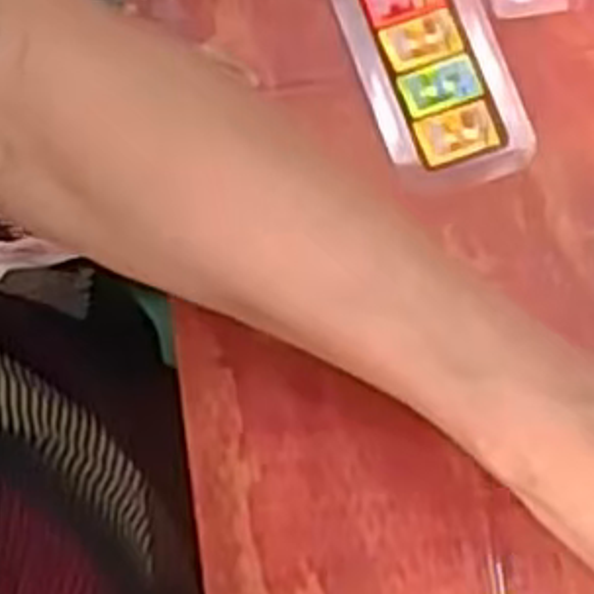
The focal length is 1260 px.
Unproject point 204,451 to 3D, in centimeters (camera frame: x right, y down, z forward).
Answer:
(-2.9, 4.9, 41.2)

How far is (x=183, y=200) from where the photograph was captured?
1.118 feet

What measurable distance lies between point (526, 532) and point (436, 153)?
126 mm

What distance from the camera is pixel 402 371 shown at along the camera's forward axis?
1.107 ft

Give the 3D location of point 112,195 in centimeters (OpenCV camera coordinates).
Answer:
(-4.9, -2.7, 34.5)

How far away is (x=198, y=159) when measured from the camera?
337 mm

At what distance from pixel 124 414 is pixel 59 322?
0.045 m

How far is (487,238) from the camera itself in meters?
0.414

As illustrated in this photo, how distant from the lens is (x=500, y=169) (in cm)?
41.4

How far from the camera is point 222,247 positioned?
0.342 meters

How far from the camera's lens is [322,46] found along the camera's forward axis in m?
0.429

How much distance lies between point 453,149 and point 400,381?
0.106 meters

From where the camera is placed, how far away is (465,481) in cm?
39.7

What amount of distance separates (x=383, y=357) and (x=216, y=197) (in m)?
0.061

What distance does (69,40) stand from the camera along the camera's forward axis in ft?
1.092

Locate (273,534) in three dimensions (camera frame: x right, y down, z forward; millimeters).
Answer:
(-7, 74, 403)
